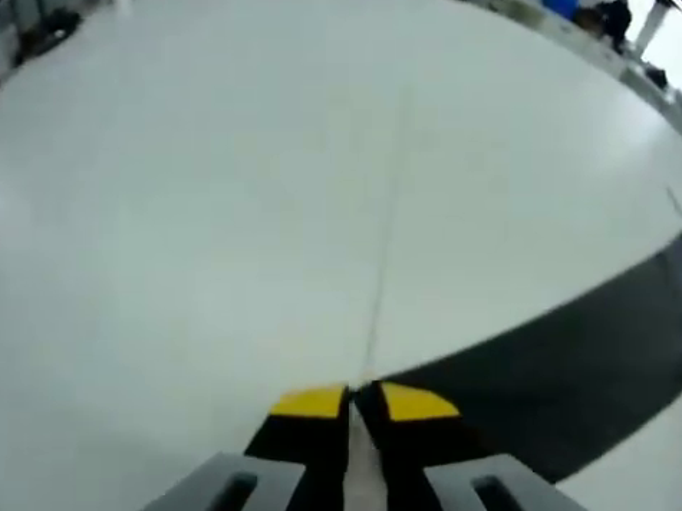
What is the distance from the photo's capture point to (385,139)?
0.199m

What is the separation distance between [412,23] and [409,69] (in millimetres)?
184

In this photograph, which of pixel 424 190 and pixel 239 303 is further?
pixel 424 190

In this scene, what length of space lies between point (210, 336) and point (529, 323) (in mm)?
163

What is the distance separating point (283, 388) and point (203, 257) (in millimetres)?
77

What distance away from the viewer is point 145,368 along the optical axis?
0.384 ft

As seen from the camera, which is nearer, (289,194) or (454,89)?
(289,194)

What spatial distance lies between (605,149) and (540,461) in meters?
0.356

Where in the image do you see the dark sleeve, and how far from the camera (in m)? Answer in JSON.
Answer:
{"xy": [564, 381], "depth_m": 0.122}

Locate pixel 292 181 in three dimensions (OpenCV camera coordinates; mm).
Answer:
(-29, -43, 175)

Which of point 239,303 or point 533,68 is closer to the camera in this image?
point 239,303

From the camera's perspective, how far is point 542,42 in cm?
46.2

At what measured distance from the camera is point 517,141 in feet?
0.722

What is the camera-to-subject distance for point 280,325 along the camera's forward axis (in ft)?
0.441

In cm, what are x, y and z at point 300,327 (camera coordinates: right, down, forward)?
(-1.8, 3.3, 13.4)

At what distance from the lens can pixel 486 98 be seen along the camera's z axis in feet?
0.822

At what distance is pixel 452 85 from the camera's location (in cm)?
25.4

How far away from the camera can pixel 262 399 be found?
0.386 ft
